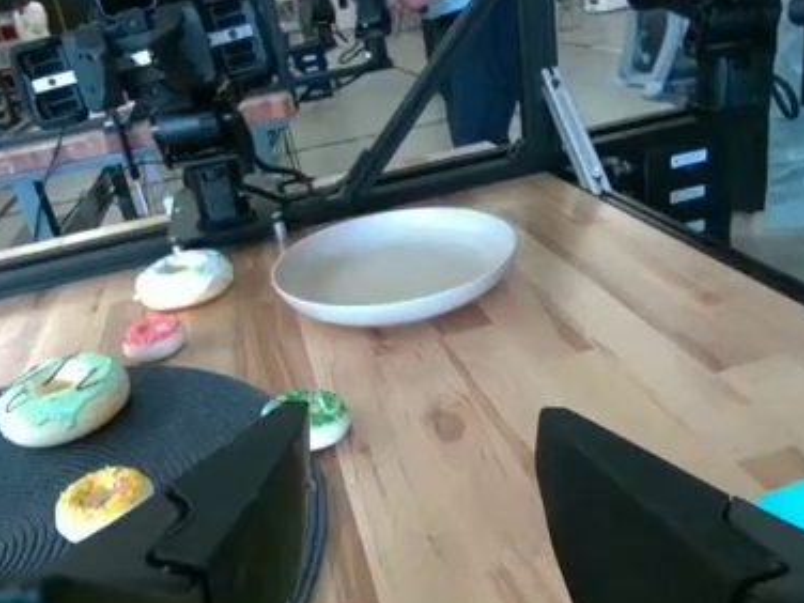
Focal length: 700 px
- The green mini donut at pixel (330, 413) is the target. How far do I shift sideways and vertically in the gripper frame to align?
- 3.7 cm left; 13.3 cm down
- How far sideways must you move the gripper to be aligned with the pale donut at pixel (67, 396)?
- 20.8 cm left
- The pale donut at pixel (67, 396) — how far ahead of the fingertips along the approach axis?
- about 30.1 cm
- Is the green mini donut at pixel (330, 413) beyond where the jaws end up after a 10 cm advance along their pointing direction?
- yes
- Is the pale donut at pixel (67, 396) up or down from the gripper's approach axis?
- down
